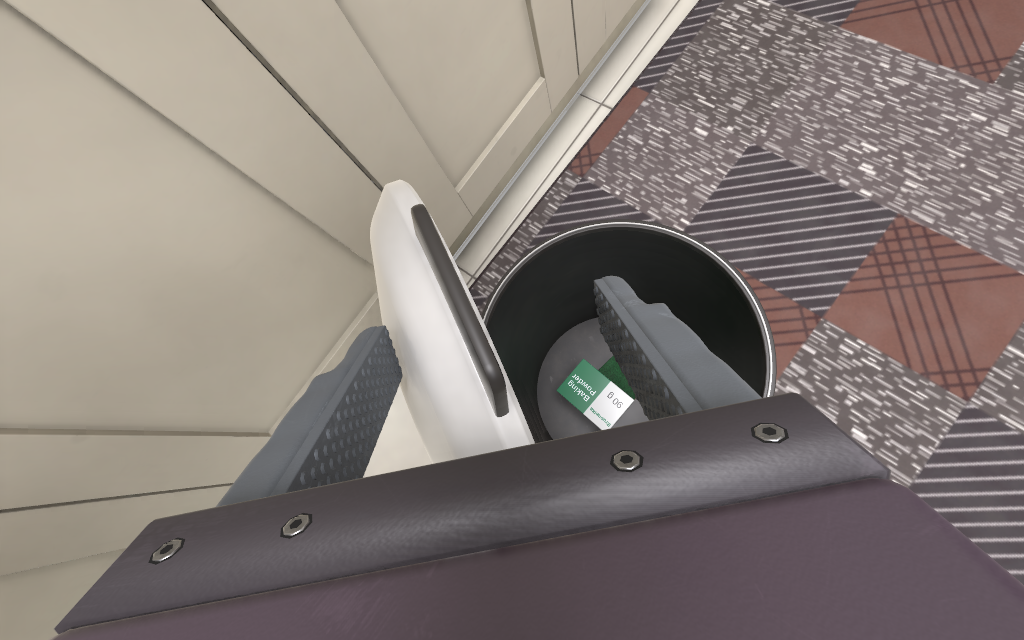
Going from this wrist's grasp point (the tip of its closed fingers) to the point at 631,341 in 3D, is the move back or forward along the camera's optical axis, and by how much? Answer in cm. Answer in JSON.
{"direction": "back", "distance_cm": 5.5}

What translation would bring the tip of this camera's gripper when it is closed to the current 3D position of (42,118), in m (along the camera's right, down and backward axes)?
(-0.255, -0.116, -0.070)

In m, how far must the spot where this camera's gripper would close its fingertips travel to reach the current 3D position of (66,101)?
0.287

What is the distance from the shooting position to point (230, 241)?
0.390m

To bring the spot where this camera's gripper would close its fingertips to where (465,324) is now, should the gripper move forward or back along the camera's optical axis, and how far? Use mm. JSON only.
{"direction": "back", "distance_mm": 50}

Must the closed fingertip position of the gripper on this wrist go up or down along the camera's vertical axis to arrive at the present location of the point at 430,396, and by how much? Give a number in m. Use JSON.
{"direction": "down", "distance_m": 0.025}

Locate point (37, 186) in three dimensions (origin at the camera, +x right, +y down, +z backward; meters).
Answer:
(-0.280, -0.079, -0.270)

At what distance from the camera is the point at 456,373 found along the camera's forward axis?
15.8 centimetres

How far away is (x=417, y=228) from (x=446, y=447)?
3.27 inches

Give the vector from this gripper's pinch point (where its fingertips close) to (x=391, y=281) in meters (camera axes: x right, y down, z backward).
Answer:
(-0.042, -0.019, 0.002)

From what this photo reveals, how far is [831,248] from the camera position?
697mm

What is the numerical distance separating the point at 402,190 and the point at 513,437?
0.391 ft

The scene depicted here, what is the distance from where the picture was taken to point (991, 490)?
58.4 cm

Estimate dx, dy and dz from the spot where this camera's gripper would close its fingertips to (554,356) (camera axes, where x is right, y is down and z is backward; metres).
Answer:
(0.074, 0.054, -0.533)

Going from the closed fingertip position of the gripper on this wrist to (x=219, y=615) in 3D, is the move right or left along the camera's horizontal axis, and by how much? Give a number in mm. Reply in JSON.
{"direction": "left", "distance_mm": 29}

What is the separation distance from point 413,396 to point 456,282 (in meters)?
0.078

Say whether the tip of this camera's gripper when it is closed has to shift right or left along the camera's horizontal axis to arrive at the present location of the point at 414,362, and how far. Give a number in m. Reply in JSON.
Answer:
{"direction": "left", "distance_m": 0.031}

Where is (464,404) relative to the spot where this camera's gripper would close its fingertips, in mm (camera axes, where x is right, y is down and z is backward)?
(-9, 25, 28)

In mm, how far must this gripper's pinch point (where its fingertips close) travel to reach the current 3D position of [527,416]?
409

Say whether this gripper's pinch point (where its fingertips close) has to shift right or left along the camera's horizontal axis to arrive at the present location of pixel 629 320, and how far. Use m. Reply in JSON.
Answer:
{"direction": "right", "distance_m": 0.042}
